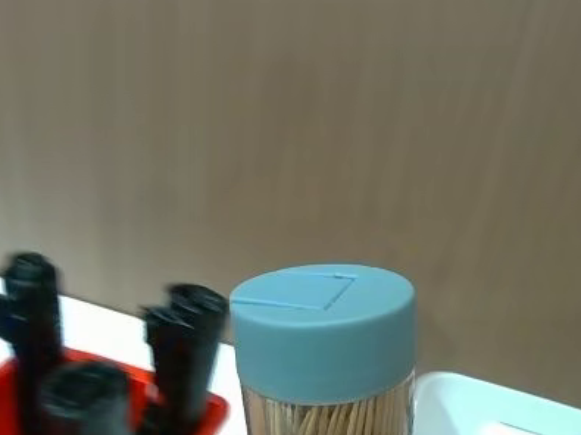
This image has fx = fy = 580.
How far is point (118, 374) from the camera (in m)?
0.303
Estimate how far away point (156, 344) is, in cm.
37.5
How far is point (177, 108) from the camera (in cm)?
51.7
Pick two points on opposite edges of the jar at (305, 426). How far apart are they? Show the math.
True size ≈ 3.9 cm
Edge pixels: (247, 426), (411, 426)
Apparent size = 411 - 247 = 164 px
